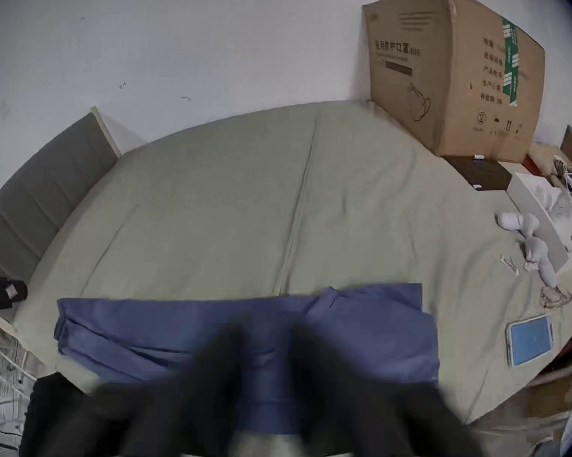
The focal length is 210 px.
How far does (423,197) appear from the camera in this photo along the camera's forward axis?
16.18 inches

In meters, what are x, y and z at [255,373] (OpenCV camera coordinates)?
(-0.032, 0.172, 0.212)

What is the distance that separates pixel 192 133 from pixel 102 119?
658 mm

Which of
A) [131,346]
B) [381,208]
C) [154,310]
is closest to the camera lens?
[131,346]

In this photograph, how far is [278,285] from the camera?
32.0 centimetres

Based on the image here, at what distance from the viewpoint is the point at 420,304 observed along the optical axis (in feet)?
0.838

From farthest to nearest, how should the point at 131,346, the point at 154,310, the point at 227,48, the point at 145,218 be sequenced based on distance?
1. the point at 227,48
2. the point at 145,218
3. the point at 154,310
4. the point at 131,346

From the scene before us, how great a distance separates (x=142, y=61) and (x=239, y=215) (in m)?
1.029

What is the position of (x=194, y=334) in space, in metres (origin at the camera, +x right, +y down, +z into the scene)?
(-0.127, 0.153, 0.258)

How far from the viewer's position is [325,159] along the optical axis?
0.547 m

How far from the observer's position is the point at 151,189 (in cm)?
60.2

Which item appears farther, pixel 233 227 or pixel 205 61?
pixel 205 61

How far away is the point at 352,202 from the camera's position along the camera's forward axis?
42.3cm

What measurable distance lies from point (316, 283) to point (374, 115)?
76.4 centimetres

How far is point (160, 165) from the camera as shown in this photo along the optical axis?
0.715m

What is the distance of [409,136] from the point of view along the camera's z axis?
61.2 cm

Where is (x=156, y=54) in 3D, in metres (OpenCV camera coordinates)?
(-0.598, -0.851, 0.659)

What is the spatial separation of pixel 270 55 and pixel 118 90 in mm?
838

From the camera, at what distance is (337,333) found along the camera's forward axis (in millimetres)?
218

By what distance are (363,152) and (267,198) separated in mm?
314

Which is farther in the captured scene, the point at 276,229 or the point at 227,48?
the point at 227,48

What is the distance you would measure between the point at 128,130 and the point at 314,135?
3.529ft

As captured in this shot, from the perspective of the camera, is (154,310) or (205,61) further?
(205,61)
